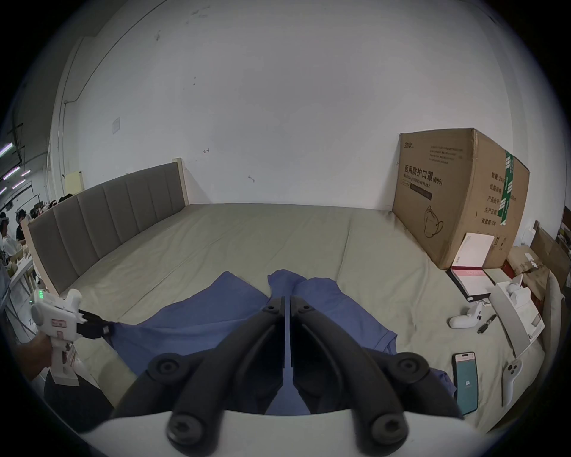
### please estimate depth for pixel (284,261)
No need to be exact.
532 millimeters.

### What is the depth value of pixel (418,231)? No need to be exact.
623 millimeters.

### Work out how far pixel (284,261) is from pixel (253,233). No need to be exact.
243 millimeters.

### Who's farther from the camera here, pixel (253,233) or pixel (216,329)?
Pixel (253,233).

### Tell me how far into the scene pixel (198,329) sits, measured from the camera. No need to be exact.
298 millimeters.

